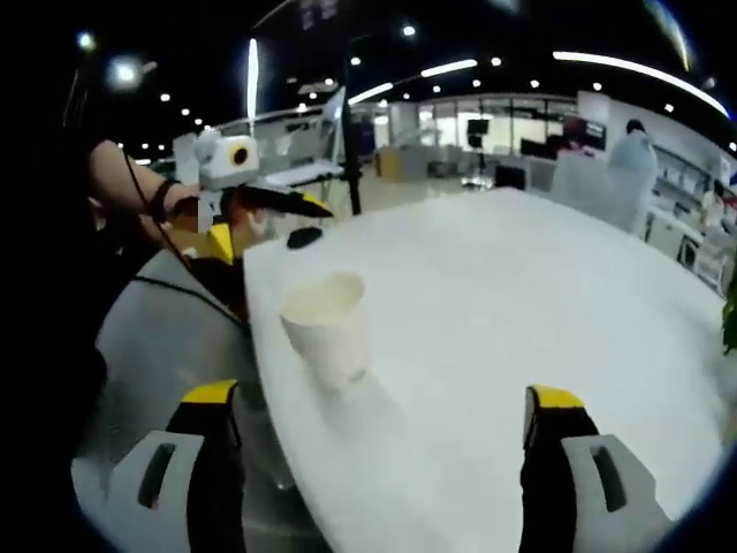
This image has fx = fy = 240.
From the viewpoint of this photo, the desk @ column 518, row 300 is 33.2 centimeters away.
The cup @ column 326, row 325 is at a depth of 15.7 centimeters.
The distance between the lens and the spot at pixel column 264, row 289 is 40.8 centimeters.
Seen from the camera, the spot at pixel column 537, row 302 lies at a depth of 32.3 centimeters.
